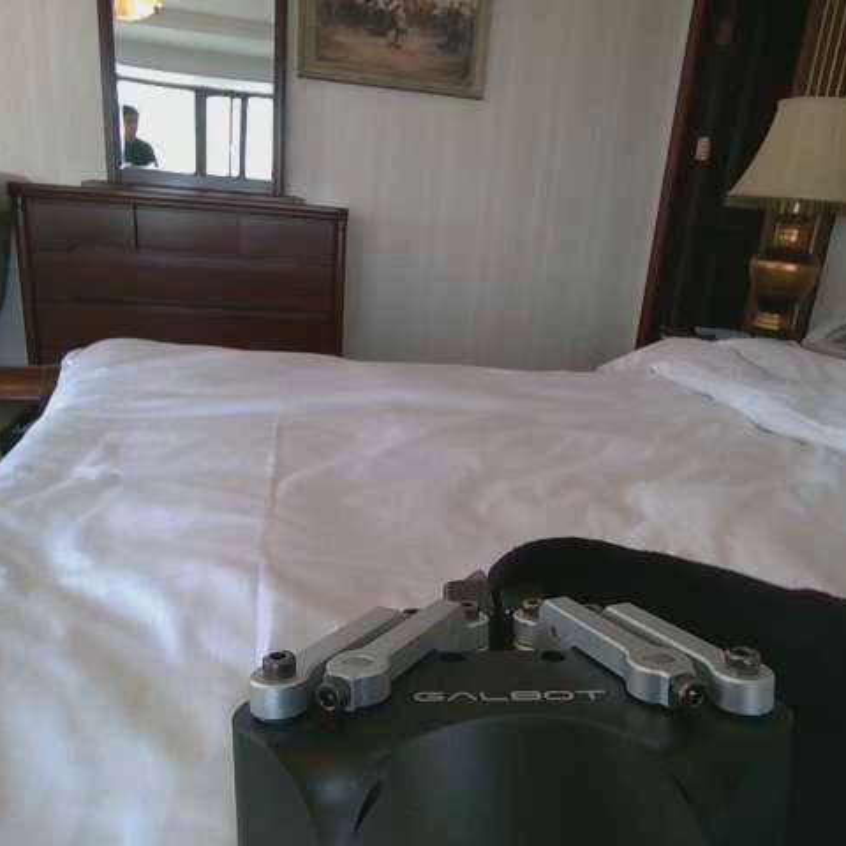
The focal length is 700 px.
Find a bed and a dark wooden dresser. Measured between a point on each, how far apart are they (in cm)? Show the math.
Bed: pixel (289, 476), depth ≈ 71.8 cm
Dark wooden dresser: pixel (184, 274), depth ≈ 253.3 cm
Difference in the image plane ≈ 102.7 cm
Depth difference = 253.3 − 71.8 = 181.5 cm
Straight-line distance = √(difference in the image plane² + depth difference²) = √(102.7² + 181.5²) = 208.5 cm
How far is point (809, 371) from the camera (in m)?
1.408
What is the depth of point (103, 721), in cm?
38.9
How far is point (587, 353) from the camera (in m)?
3.560
